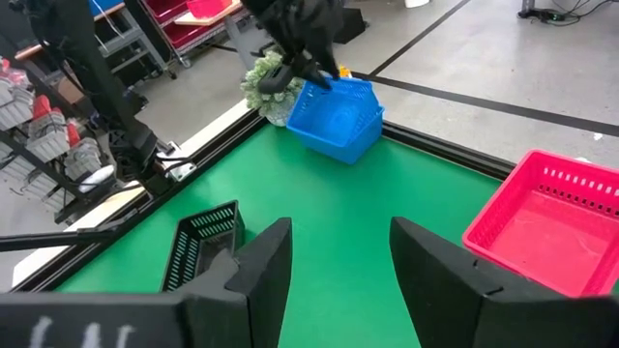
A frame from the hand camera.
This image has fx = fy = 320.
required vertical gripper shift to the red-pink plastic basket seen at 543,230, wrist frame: 5 inches down
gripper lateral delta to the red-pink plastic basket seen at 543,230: 10 inches to the right
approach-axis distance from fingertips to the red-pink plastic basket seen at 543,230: 8 inches
